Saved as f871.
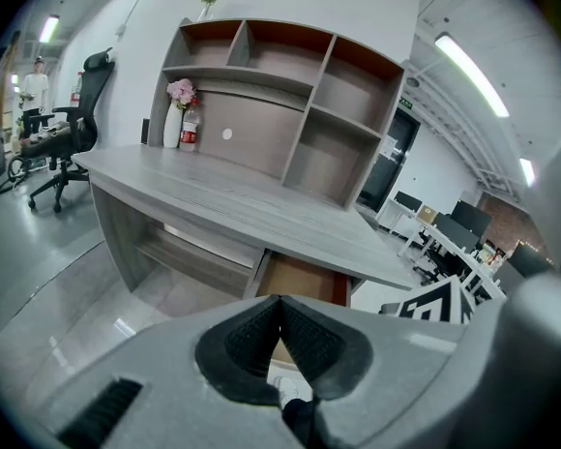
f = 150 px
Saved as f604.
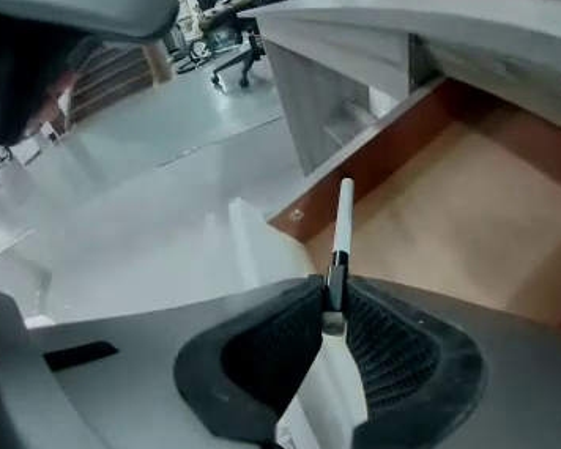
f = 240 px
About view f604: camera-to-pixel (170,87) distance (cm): 192.1
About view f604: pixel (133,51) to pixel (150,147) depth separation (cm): 84.1
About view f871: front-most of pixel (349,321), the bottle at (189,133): pixel (349,321)
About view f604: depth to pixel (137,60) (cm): 211.6
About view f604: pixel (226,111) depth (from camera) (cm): 121.4
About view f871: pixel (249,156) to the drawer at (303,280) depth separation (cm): 26.4
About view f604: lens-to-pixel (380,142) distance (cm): 16.5
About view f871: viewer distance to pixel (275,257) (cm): 33.3
